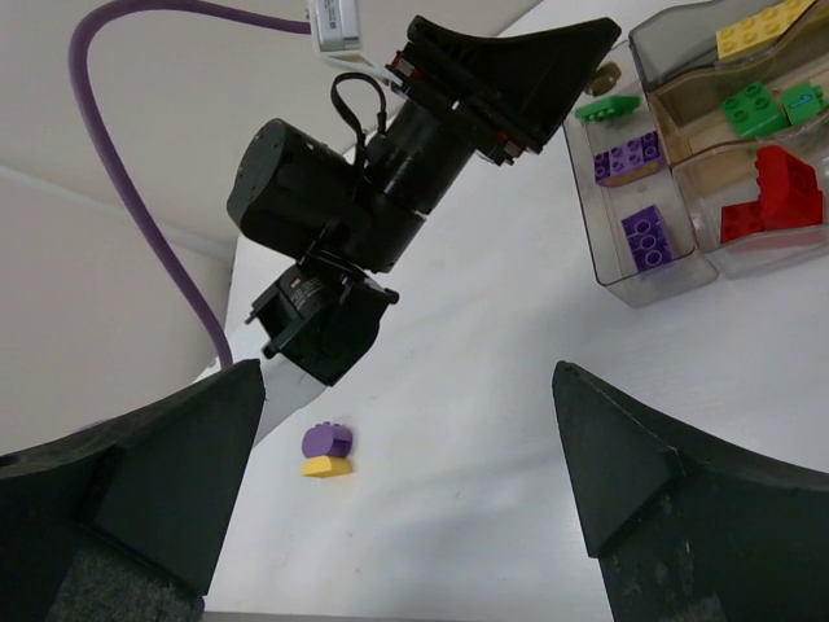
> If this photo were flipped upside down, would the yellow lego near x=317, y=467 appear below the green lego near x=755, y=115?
No
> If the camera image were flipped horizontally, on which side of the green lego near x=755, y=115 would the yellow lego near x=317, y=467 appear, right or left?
Right
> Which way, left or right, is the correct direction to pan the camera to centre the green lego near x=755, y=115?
Right
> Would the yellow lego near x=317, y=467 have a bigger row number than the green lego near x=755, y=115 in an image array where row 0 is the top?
Yes
